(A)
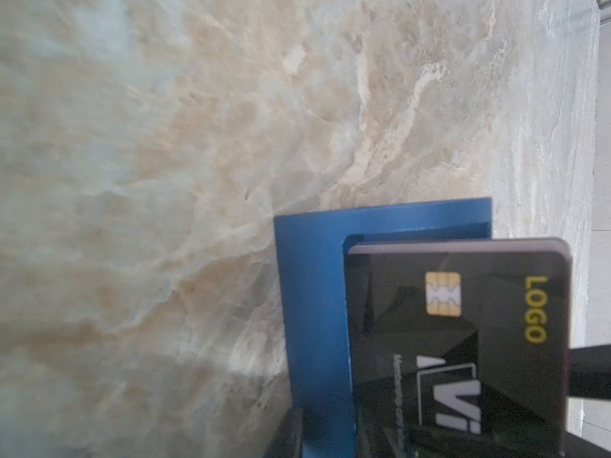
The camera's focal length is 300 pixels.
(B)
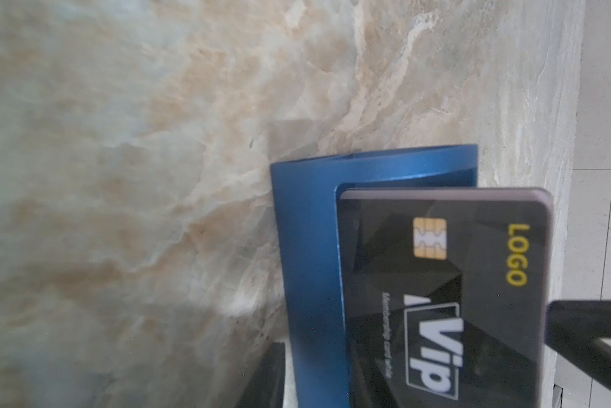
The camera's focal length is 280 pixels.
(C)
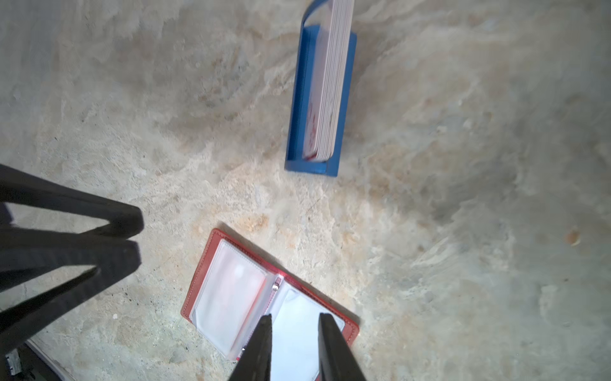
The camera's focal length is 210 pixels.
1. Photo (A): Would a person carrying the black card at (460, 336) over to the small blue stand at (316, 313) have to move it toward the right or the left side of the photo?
Left
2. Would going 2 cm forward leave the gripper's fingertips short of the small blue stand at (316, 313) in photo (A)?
No
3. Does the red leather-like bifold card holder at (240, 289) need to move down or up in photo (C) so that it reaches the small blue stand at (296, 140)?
Up
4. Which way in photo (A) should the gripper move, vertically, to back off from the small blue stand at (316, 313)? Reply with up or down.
Down
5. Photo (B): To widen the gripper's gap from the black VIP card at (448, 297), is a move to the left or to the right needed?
Left
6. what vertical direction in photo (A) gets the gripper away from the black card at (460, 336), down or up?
Down
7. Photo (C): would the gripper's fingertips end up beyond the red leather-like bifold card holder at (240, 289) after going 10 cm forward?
Yes
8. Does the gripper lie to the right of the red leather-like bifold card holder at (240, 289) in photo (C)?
Yes
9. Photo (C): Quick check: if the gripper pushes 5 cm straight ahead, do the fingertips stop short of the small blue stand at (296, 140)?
Yes
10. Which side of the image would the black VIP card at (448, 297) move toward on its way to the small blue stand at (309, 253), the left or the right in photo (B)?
Left
